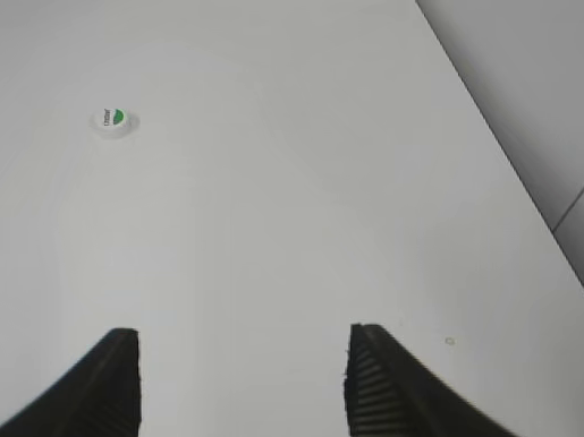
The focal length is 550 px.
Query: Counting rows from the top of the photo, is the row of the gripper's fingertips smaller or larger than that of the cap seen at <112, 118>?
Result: larger
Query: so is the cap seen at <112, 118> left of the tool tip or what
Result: yep
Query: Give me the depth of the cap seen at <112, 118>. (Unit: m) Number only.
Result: 0.508
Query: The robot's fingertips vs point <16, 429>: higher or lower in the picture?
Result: higher
